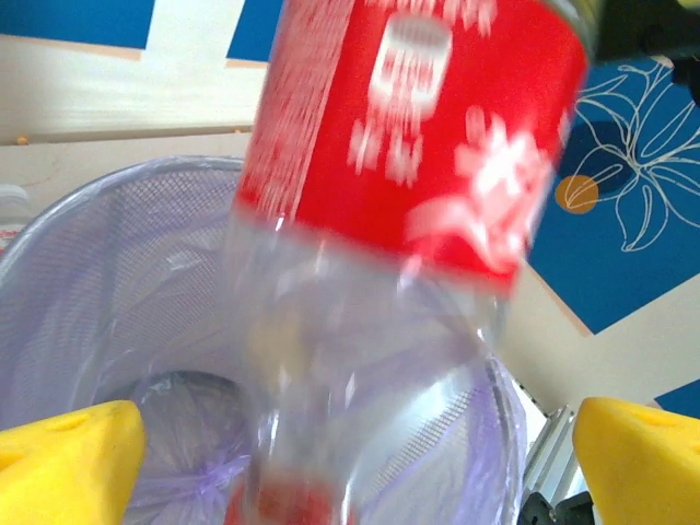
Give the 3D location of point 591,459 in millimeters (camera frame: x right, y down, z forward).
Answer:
(49, 41, 88)

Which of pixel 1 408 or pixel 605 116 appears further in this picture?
pixel 605 116

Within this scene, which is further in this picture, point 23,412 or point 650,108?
point 650,108

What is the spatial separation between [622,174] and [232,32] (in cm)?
59.8

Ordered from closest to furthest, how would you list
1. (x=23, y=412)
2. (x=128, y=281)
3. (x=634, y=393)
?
1. (x=23, y=412)
2. (x=128, y=281)
3. (x=634, y=393)

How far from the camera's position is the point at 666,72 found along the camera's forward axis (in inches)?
21.38

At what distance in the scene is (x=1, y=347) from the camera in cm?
17.1

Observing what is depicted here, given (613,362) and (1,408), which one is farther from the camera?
(613,362)

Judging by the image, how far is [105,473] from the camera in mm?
82

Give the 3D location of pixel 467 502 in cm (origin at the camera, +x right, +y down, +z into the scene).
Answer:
(6.2, 12.8, 22.6)

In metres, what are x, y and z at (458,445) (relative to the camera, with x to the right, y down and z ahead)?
(0.063, 0.107, 0.250)

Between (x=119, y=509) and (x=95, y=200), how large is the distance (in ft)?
0.508

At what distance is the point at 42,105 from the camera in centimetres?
52.7

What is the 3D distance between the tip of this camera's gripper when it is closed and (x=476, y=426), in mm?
183

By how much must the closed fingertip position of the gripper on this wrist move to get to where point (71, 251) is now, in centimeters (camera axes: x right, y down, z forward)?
(-13.1, -4.0, 10.4)

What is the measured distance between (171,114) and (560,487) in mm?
808

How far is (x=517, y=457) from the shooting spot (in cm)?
22.7

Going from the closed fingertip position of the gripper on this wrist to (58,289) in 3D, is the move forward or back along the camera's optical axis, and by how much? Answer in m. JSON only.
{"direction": "forward", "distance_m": 0.108}

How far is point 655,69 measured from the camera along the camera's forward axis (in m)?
0.551

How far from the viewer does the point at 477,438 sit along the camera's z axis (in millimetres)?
246

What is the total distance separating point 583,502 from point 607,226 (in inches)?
15.38

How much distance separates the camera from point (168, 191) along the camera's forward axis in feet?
0.793

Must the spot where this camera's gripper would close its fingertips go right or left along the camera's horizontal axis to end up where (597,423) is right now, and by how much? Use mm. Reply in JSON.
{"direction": "right", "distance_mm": 48}

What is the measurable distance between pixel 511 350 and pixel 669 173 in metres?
0.379

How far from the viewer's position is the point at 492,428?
0.799 feet

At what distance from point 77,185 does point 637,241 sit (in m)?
0.765

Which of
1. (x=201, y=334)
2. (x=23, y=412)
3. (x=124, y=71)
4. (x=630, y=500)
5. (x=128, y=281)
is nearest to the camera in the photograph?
(x=630, y=500)
